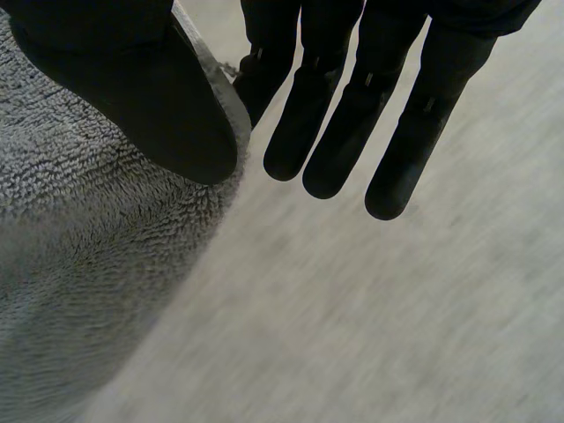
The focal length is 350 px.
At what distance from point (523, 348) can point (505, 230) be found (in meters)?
0.161

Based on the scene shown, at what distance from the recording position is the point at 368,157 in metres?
0.540

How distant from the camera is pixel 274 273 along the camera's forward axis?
515 mm

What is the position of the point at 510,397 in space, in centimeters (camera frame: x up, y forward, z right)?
(-24.9, 45.4, 30.6)

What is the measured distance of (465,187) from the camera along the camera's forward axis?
518 mm

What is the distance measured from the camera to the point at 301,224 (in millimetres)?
527

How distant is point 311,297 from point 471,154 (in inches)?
12.85

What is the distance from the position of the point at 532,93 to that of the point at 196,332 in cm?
63.3

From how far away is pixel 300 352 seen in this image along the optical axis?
48.9 cm

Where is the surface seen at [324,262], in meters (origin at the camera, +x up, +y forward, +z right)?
(-0.079, 0.513, 0.067)

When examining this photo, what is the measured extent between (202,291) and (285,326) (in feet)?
0.441

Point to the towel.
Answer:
(78, 265)

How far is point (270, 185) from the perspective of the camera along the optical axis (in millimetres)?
544

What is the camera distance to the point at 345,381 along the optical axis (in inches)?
18.75

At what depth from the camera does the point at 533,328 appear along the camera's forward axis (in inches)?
18.48
